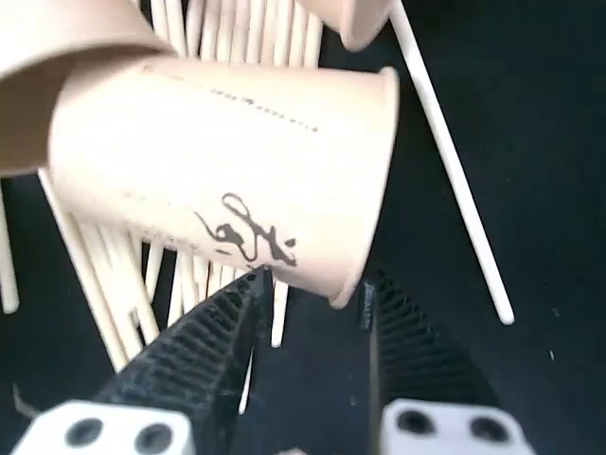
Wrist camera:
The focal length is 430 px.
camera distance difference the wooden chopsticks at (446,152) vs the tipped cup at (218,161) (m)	0.042
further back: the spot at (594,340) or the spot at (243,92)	spot at (594,340)
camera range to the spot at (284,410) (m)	0.200
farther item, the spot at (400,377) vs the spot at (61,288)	spot at (61,288)
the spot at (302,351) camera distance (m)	0.192
